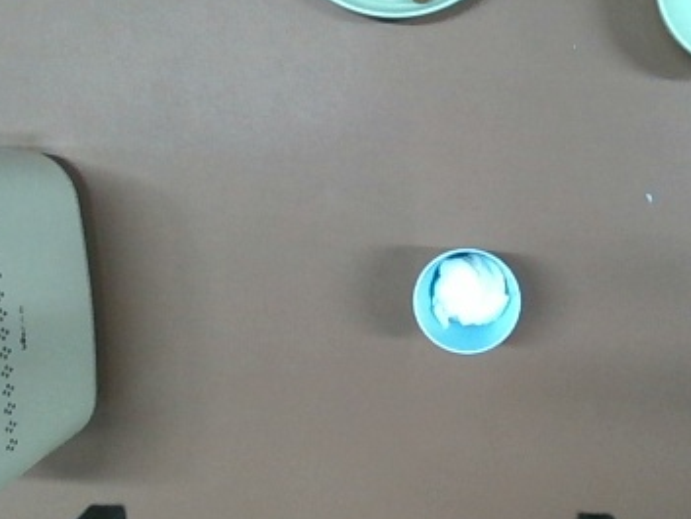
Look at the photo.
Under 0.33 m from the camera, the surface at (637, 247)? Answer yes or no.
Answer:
No
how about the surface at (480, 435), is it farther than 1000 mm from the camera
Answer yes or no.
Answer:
No
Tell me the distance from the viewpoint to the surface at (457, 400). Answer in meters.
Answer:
0.637 m
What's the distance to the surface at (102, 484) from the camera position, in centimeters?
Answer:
69.6 cm
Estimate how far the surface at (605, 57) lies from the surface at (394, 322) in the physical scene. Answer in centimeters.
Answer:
27.1 cm
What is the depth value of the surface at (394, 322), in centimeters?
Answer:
63.6 cm
